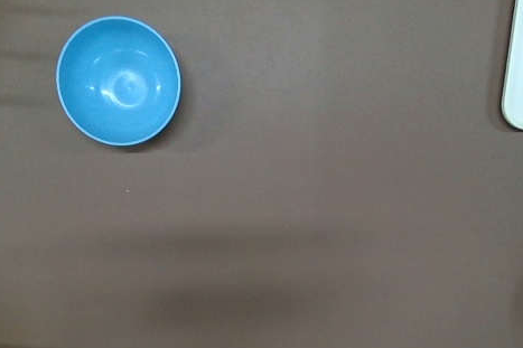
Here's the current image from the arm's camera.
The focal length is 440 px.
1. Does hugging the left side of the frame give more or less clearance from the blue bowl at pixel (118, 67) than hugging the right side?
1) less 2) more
1
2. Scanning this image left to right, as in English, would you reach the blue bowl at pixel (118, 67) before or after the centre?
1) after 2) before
2
